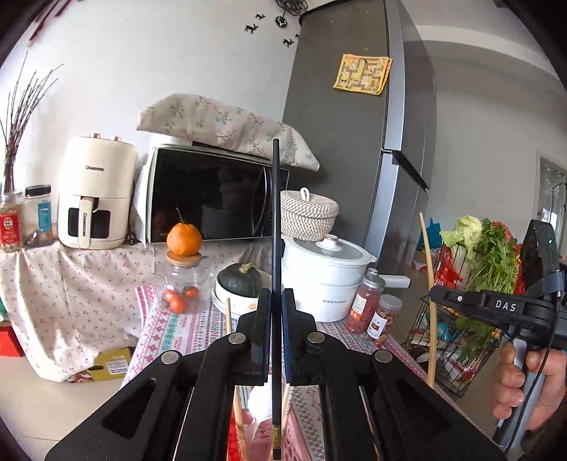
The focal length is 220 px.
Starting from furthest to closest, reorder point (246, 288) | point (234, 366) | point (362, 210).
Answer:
1. point (362, 210)
2. point (246, 288)
3. point (234, 366)

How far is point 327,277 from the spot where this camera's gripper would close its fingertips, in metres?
0.37

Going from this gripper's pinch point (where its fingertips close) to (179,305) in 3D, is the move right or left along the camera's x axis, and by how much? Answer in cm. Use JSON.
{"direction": "left", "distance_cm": 22.3}

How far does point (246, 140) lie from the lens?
0.58 m

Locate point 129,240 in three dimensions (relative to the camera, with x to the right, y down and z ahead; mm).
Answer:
(-437, 4, 538)

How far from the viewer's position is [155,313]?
1.388 ft

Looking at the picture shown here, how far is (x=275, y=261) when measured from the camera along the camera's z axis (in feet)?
0.44

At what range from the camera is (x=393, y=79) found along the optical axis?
56.9 cm

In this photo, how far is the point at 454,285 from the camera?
439mm

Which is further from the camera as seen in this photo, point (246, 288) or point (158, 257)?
point (158, 257)

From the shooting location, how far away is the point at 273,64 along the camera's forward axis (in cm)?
88.3

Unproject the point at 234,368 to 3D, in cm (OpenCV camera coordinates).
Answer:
(-1.6, 4.7, 6.9)

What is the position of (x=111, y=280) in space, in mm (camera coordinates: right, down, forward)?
(-459, 114, 468)

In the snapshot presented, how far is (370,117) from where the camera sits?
2.220 ft

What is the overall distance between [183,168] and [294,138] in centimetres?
39.0

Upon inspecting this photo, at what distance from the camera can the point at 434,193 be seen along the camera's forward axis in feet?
8.01

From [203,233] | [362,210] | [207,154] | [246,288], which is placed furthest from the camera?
[362,210]

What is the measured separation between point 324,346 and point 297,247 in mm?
435

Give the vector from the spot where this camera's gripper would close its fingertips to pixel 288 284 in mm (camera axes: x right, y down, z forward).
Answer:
(29, 78, 406)

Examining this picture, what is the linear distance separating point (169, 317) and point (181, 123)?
17.64 inches

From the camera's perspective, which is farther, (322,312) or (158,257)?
(158,257)

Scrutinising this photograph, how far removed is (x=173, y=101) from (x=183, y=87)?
1.401 ft

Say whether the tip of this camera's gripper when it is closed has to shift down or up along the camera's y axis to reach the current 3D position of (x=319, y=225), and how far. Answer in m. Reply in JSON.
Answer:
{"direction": "up", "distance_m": 0.072}

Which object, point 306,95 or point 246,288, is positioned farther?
point 306,95

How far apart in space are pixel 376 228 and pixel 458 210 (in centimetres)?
262.8

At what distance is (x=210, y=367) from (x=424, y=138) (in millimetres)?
1251

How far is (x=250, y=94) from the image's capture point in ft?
2.87
